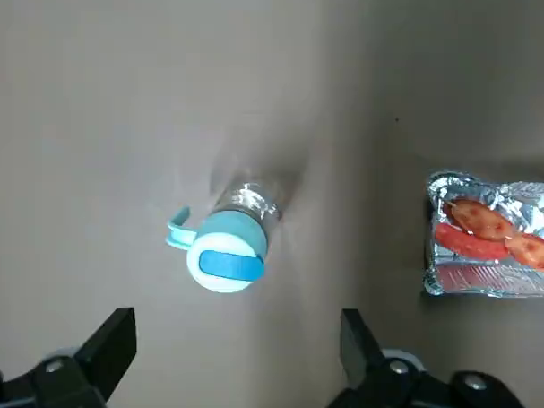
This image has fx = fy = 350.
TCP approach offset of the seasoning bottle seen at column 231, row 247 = 12.7 cm
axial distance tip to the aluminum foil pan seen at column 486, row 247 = 30.3 cm
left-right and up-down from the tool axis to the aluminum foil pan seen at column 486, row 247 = 30.5 cm right, 4.8 cm down
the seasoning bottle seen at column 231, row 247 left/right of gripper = left
